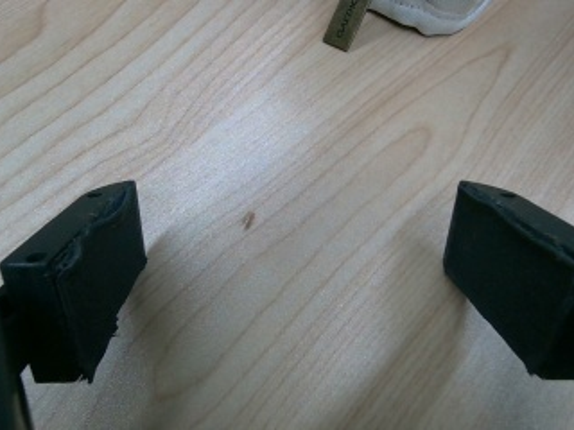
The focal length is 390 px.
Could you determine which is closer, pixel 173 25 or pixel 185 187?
pixel 185 187

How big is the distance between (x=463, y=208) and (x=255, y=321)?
55mm

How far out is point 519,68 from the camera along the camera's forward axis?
136 millimetres

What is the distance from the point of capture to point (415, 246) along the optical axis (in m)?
0.107

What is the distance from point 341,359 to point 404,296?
2.3 cm

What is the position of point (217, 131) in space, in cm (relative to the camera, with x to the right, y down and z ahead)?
(-2.1, -2.6, 11.9)

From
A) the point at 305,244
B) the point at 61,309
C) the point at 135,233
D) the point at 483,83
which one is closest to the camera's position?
the point at 61,309

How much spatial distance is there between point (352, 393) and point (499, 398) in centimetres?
3.5

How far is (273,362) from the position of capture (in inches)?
3.65

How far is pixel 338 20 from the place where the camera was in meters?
0.133

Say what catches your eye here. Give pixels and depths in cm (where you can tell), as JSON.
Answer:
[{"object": "small brass-coloured zipper tag", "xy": [345, 24], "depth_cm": 13.3}, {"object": "white pouch", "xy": [427, 9]}]

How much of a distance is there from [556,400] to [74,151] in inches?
5.61

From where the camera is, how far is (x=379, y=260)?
0.105m

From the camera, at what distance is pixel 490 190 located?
0.084m

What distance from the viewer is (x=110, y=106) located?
0.121 metres

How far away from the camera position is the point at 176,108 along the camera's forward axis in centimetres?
12.2

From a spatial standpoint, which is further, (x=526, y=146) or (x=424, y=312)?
(x=526, y=146)

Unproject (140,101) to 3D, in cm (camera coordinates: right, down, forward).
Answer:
(-4.7, -3.6, 12.2)
